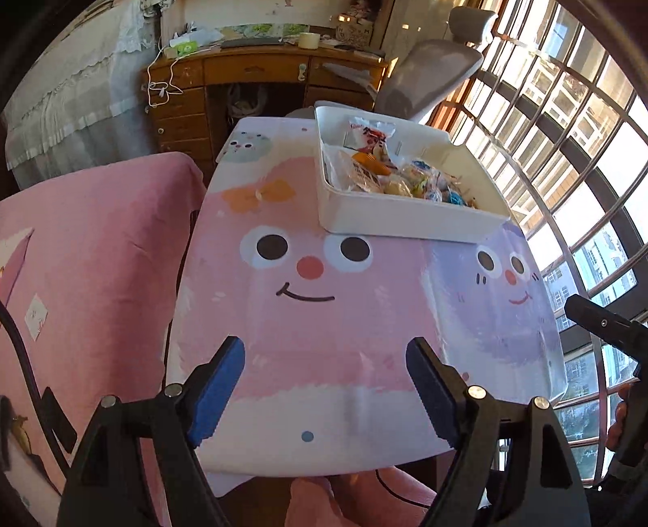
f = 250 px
I'd like the distance from the camera to pixel x=362, y=122.
(A) 42.8 cm
(B) 73.8 cm
(C) 24.8 cm

(A) 42.8 cm

the camera and pixel x=461, y=448 less than 9 cm apart?
(A) Yes
(B) No

(A) Yes

Is pixel x=461, y=427 less than 4 cm away from where the picture was taken?
(A) No
(B) Yes

(A) No

I'd like to know the distance between pixel x=202, y=395 and pixel x=461, y=448.
(A) 8.5 cm
(B) 15.9 cm

(A) 8.5 cm

Determine the distance from pixel x=362, y=122 to pixel x=386, y=467.
(A) 79.4 cm
(B) 55.0 cm

(B) 55.0 cm

Guess how far pixel x=202, y=395 is from the lens.
(A) 14.6 cm
(B) 4.8 cm
(C) 7.0 cm
(D) 10.1 cm

(C) 7.0 cm

I want the depth gap: how far behind pixel x=494, y=382 is pixel x=227, y=126?
(A) 55.5 cm
(B) 111.6 cm

(B) 111.6 cm

